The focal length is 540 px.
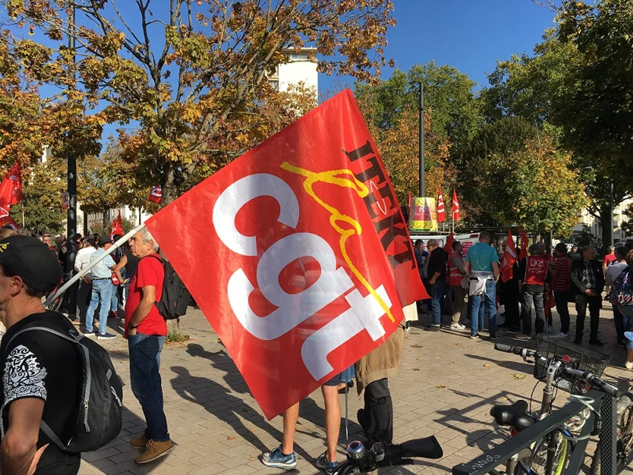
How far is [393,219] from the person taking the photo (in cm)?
357

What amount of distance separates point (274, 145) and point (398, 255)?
1.19m

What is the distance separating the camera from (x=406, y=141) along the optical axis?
3431 cm

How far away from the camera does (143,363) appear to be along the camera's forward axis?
4383 millimetres

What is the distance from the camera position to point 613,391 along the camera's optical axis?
3209 millimetres

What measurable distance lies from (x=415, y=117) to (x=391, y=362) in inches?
1507

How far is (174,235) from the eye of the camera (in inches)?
119

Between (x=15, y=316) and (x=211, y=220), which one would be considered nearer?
(x=15, y=316)

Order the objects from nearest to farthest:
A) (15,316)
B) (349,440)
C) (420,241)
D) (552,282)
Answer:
(15,316) → (349,440) → (552,282) → (420,241)

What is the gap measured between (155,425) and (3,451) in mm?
2770

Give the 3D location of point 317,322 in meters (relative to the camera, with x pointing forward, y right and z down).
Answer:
(2.94, 0.00, 0.46)

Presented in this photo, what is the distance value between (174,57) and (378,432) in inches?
292

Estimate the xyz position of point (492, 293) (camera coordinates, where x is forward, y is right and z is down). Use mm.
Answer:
(9602, 3111, 995)

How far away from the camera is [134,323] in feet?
14.2

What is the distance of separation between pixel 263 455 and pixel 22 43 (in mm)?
7731

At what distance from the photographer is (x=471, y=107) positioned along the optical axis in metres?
52.1

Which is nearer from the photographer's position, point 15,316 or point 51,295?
point 15,316

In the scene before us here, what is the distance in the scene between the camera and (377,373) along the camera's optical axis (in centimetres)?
398

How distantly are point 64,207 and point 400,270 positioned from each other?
37.1ft

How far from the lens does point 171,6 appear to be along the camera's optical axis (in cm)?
955

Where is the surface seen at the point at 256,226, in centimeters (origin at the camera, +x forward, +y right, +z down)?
(305, -34, -6)

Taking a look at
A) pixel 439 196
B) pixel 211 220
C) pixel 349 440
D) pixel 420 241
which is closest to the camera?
pixel 211 220

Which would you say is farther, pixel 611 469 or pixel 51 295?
pixel 611 469
